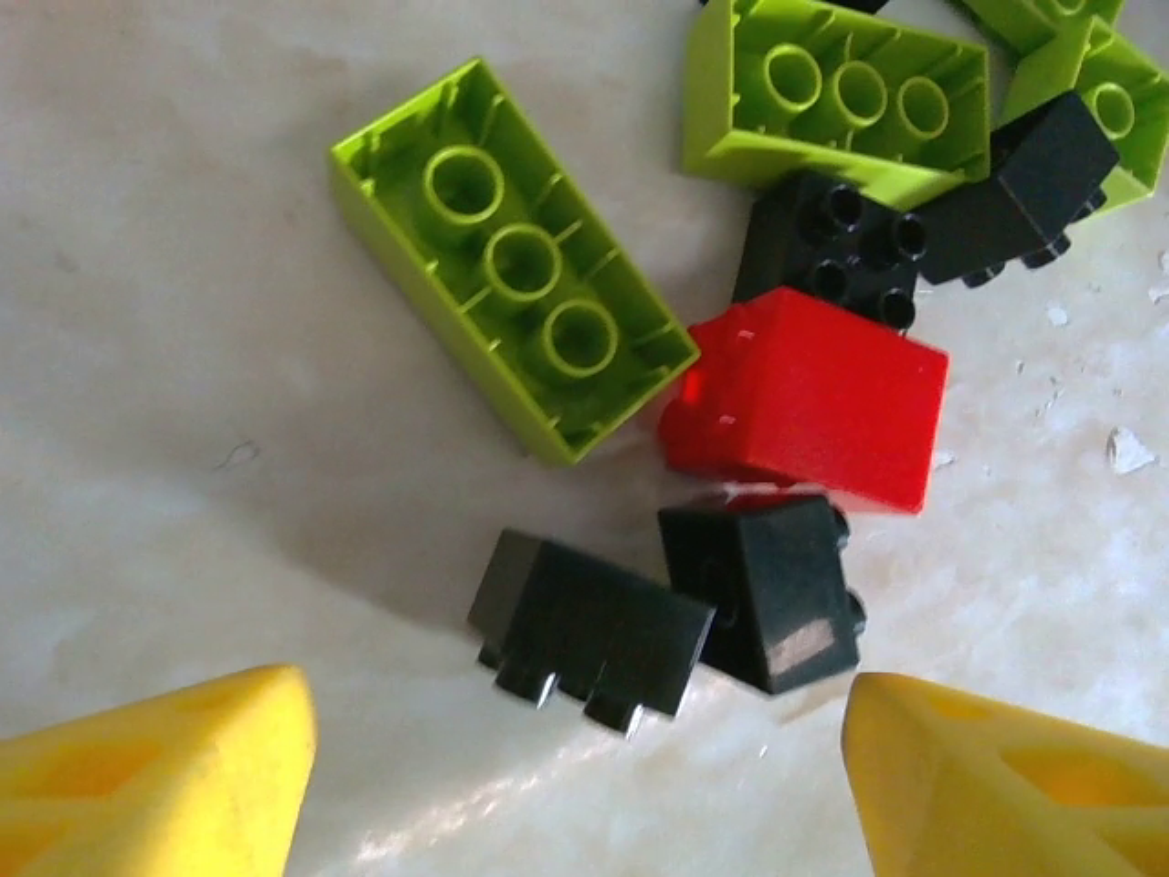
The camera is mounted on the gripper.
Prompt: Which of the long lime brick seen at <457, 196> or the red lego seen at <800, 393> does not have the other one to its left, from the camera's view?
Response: the long lime brick

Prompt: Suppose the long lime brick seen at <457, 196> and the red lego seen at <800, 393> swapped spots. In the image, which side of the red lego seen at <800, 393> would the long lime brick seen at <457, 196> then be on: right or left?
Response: right

